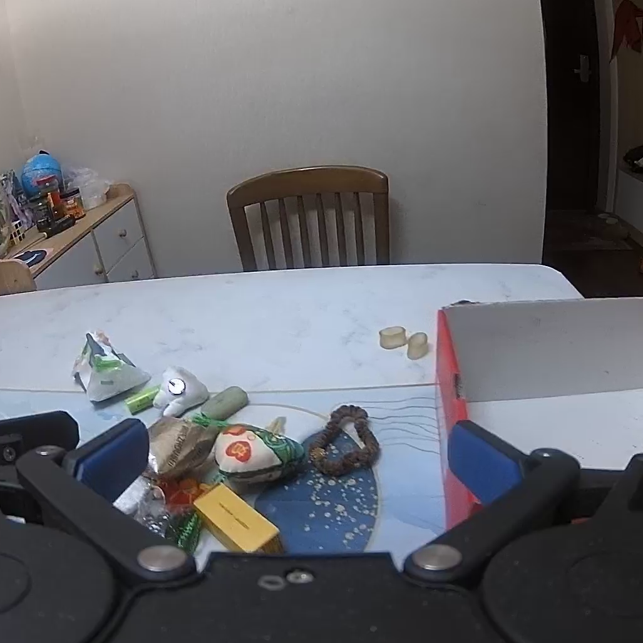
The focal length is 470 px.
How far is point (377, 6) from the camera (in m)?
1.071
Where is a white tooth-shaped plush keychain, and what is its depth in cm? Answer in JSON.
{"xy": [180, 392], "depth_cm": 48.0}
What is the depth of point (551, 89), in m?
2.428
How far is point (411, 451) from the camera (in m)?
0.400
